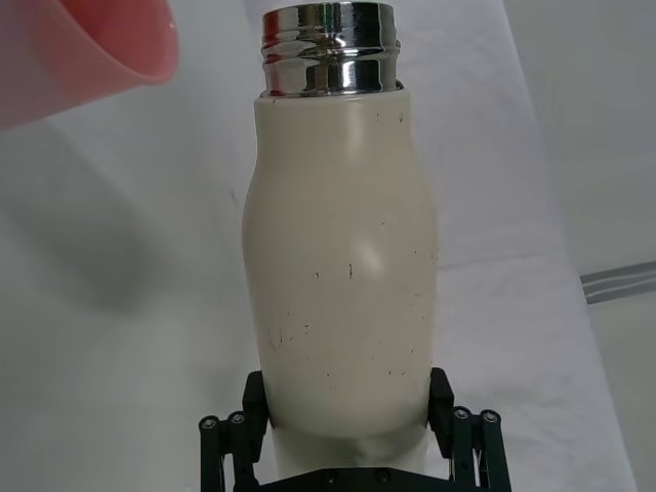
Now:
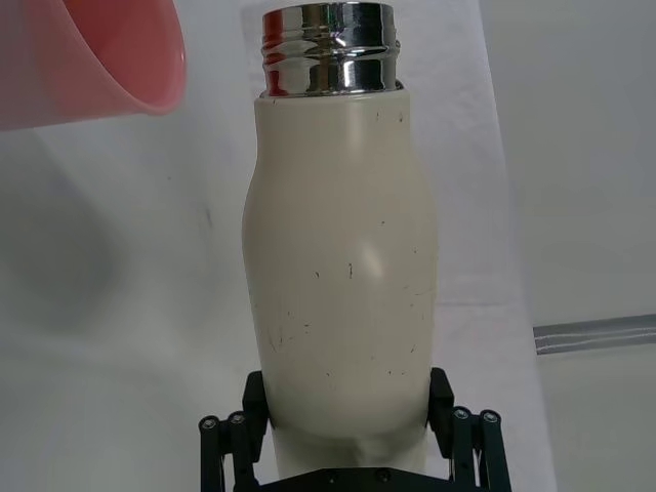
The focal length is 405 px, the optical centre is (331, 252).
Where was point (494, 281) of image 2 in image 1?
[530, 232]
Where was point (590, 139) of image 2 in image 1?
[628, 71]
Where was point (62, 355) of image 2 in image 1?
[104, 328]
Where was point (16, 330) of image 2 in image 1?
[61, 306]
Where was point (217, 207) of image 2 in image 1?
[240, 185]
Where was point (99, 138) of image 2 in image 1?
[116, 126]
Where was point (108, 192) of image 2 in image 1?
[130, 176]
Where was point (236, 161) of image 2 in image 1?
[254, 139]
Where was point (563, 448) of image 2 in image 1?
[622, 400]
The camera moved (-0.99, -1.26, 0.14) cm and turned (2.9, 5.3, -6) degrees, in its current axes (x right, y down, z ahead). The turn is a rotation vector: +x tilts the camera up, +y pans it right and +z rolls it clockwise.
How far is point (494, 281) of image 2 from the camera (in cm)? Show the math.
In image 1: (530, 232)
Lens distortion: small
Without the rotation = (530, 232) rotated by (-2.9, -5.3, 6) degrees = (485, 271)
Disparity in y = 271 − 281 = -10 px
Pixels from centre = 271 − 252 = 19 px
Depth = (focal length × move down − pixels from centre × move ahead) / disparity = (405 × (-1.26) − 19 × 0.14) / (-10) = (-510.3 − 2.66) / (-10) = -512.96 / (-10) = 51.3 cm
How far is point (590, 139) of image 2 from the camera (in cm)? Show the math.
In image 1: (628, 71)
Lens distortion: small
Without the rotation = (628, 71) rotated by (-2.9, -5.3, 6) degrees = (584, 133)
Disparity in x = 584 − 590 = -6 px, too small to triangulate
Depth by eye ≈ 65.6 cm
